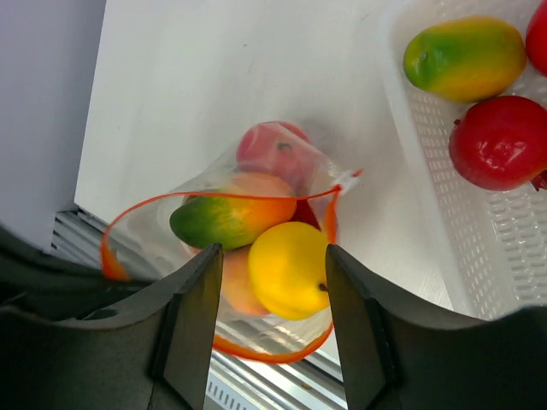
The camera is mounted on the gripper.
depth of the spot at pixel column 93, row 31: 610 millimeters
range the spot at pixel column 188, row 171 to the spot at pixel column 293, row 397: 353 millimeters
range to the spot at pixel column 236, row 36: 452 millimeters
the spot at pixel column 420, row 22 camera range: 268 millimeters
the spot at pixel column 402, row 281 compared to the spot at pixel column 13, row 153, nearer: The spot at pixel column 402, row 281
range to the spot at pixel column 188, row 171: 507 millimeters
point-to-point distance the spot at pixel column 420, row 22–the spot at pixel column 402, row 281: 254 millimeters
